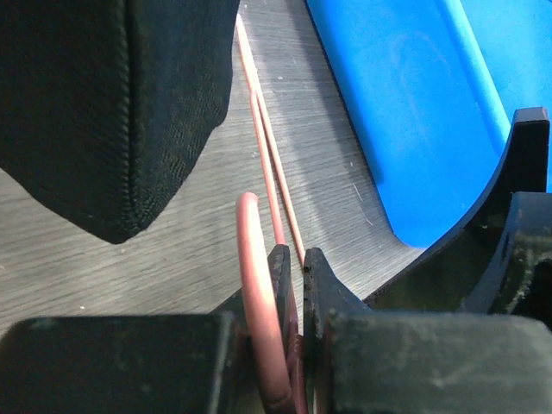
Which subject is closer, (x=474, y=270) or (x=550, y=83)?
(x=474, y=270)

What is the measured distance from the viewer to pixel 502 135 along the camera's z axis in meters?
0.201

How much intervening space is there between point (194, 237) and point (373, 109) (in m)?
0.173

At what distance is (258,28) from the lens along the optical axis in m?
0.299

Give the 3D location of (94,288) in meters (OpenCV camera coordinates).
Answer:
(-0.089, 0.040, 0.188)

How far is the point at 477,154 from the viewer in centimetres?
22.1

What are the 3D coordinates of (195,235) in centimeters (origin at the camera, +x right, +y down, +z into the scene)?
(-4.7, 1.7, 22.3)

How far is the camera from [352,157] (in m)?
0.316

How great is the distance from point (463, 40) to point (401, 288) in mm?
151

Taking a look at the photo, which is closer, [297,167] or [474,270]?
[474,270]

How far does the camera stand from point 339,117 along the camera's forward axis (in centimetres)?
32.1

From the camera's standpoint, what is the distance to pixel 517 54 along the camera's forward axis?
1.396ft

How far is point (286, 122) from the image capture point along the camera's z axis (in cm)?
28.7

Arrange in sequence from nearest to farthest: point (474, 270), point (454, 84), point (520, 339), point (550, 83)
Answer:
point (520, 339) < point (474, 270) < point (454, 84) < point (550, 83)

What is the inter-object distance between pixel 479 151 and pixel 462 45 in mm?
63

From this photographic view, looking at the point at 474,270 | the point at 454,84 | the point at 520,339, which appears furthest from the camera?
the point at 454,84

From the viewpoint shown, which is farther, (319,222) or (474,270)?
(319,222)

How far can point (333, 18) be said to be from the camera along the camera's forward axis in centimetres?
30.8

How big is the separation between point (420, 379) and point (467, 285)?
0.130 meters

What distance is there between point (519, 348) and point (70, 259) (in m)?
0.196

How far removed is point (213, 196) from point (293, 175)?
67 millimetres

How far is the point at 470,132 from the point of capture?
22.1 cm

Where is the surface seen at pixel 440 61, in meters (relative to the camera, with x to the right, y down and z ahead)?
(0.104, -0.092, 0.228)
